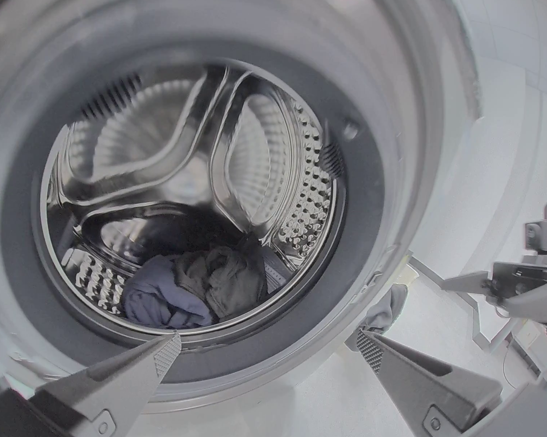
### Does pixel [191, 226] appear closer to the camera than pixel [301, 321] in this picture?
nope

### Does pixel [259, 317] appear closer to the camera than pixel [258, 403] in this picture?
yep

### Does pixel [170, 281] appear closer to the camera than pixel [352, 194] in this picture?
nope

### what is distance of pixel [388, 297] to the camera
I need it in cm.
43.7 cm

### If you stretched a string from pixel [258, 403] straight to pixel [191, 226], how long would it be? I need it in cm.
46.1 cm

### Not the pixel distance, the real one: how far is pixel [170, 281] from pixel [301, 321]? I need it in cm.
19.7 cm

